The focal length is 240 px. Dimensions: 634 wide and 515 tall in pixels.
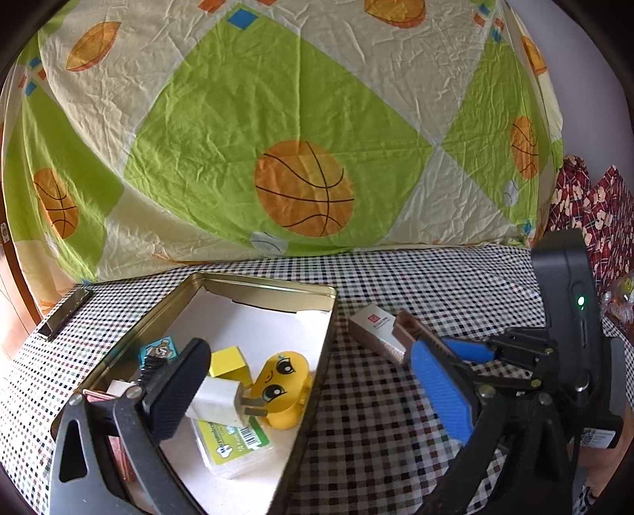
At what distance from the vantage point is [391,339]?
0.223m

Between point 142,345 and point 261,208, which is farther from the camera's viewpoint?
point 261,208

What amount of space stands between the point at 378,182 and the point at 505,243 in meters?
0.392

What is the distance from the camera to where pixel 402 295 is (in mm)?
328

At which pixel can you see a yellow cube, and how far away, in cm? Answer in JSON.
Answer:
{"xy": [227, 362], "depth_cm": 16.4}

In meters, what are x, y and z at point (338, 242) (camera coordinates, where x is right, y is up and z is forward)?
(0.049, 0.050, 0.417)

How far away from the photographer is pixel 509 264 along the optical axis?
0.374m

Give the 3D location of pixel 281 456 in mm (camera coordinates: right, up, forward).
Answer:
(-21, -139, 140)

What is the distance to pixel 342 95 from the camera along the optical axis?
0.954ft

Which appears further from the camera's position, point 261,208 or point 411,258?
point 411,258

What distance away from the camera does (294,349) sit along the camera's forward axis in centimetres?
24.3

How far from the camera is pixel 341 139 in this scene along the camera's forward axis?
0.324 m

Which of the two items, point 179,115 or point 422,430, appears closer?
point 422,430

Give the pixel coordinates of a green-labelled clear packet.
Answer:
(233, 443)

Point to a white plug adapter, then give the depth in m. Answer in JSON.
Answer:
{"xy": [221, 399], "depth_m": 0.125}

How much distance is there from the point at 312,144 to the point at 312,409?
0.332 m

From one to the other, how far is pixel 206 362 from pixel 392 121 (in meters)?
0.399

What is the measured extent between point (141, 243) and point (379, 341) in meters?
0.423

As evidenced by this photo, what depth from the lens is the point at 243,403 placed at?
134 mm

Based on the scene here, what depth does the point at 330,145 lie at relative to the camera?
0.327 m
